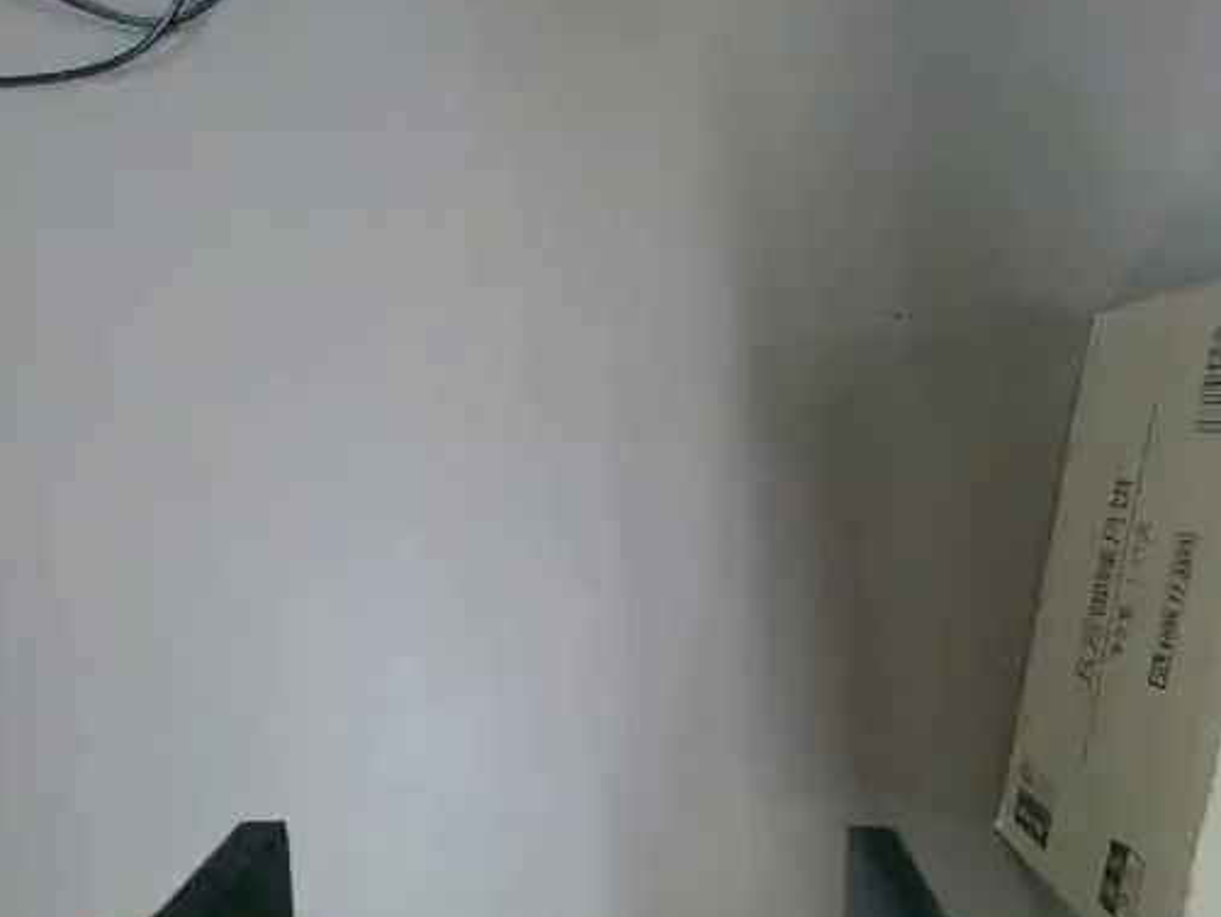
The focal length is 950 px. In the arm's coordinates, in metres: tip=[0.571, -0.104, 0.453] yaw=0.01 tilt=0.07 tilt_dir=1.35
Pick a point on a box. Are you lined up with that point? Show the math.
Box: pixel (1200, 794)
Going straight down, the gripper lands at: (612, 571)
Offset right in the picture ≈ 0.263 m
Offset up in the picture ≈ -0.080 m
Picture right, in the arm's axes = (cos(yaw), sin(yaw)) = (cos(0.01), sin(0.01)) = (1.000, 0.010)
Picture up, in the arm's axes = (-sin(yaw), cos(yaw)) = (-0.010, 1.000)
Move = offset right × picture right + offset up × picture up = 0.263 × (1.000, 0.010) + (-0.080) × (-0.010, 1.000) = (0.264, -0.077) m
Goal = tip + move = (0.571, -0.104) + (0.264, -0.077) = (0.835, -0.181) m
Length of the move = √(0.264² + (-0.077)²) = 0.275 m
Lined up (within 0.02 m)? 0.275 ≥ 0.02, so no
